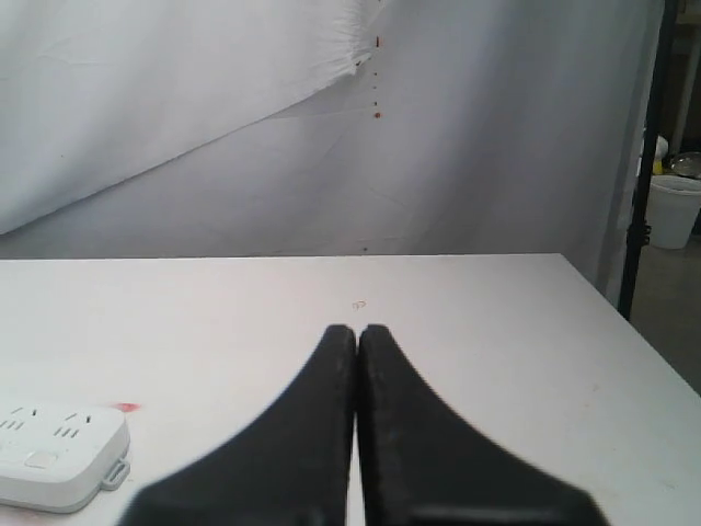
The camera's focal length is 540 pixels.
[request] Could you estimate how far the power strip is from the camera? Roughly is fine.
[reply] Estimated at 0.35 m.
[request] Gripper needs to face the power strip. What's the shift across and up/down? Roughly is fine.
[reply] Adjust 0.19 m to the left and 0.18 m down.
